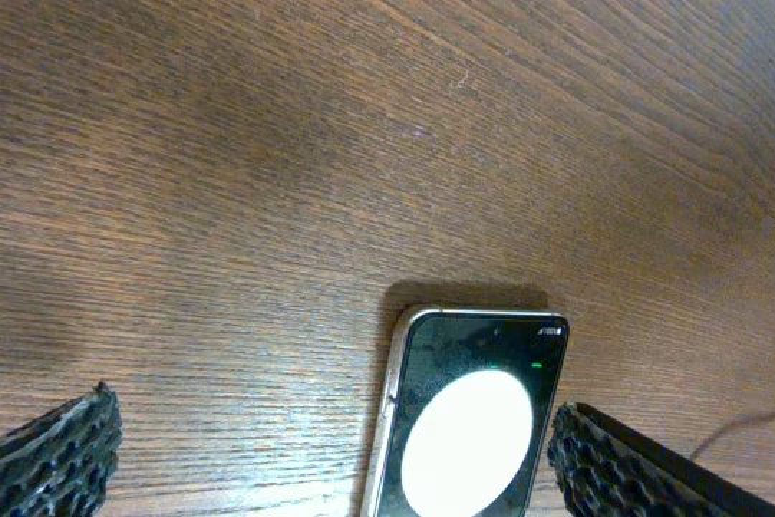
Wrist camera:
Input: Check whether the phone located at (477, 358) sits less than 20 cm away from the jaw tips. (Y/N)
Output: Y
